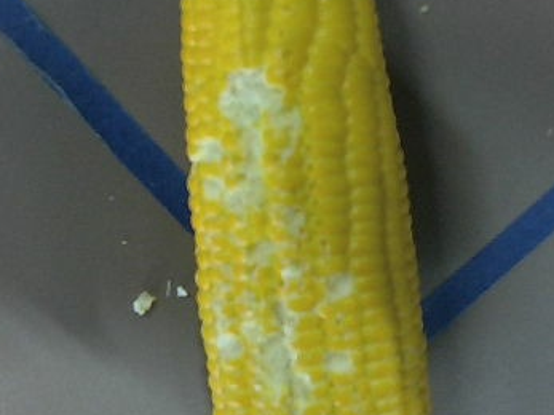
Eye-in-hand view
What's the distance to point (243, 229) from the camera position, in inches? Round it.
6
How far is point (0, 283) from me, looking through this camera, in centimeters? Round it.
20
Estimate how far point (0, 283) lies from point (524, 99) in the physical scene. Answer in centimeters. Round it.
15
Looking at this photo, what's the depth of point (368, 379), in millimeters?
157
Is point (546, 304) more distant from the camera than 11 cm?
Yes.
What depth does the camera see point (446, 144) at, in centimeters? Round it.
20
